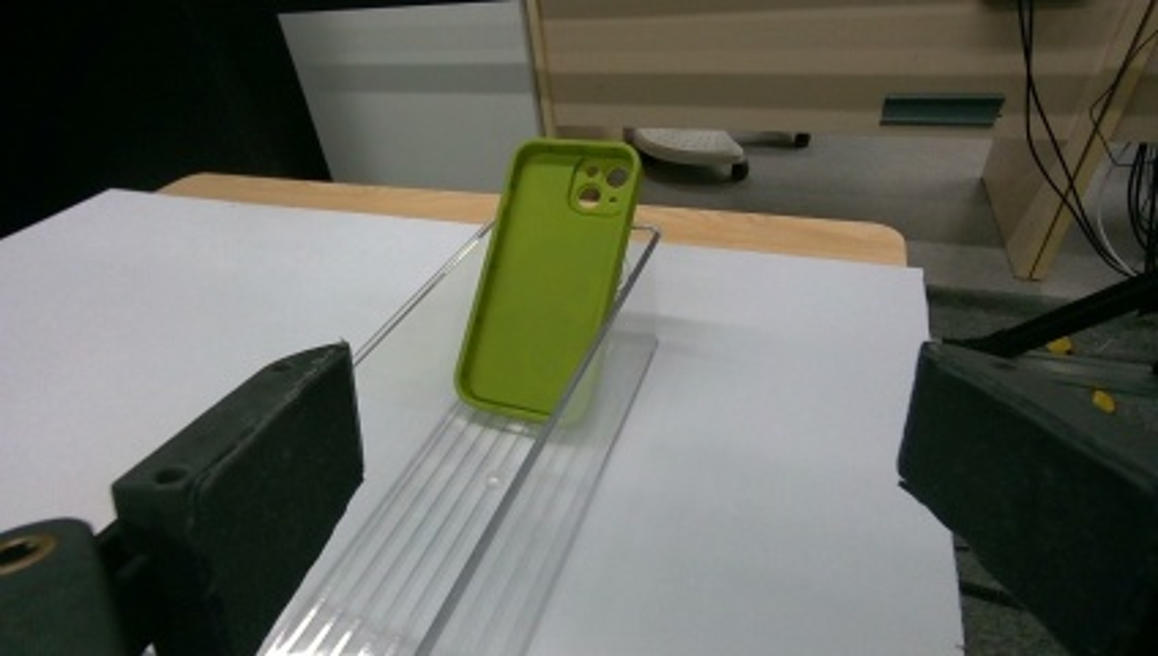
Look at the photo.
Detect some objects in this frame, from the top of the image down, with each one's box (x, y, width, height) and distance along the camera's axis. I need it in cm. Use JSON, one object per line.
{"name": "green phone case", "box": [456, 139, 183, 282], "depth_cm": 31.8}
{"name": "clear acrylic rack", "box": [262, 227, 396, 429], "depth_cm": 26.3}

